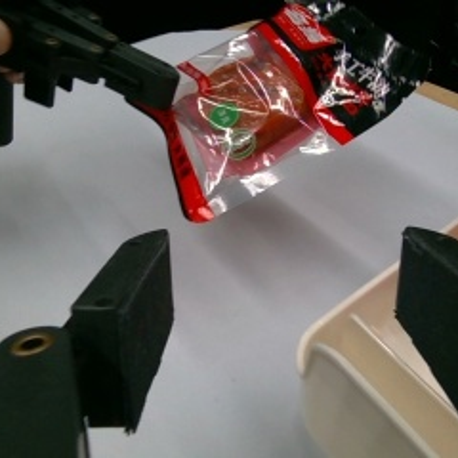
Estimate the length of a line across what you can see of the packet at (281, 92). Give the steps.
Real size ≈ 14.5 cm
Opposite edges: (170, 156), (386, 33)
Apparent size = sqrt((386 - 170)^2 + (156 - 33)^2) = 249 px
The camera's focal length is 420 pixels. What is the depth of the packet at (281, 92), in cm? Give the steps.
Depth = focal length * real size / apparent size = 420 * 14.5 / 249 = 24.5 cm
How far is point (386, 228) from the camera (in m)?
0.300
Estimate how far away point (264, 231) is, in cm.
29.9
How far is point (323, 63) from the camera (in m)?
0.239
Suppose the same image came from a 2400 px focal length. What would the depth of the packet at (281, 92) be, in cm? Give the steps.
Depth = focal length * real size / apparent size = 2400 * 14.5 / 249 = 139.8 cm
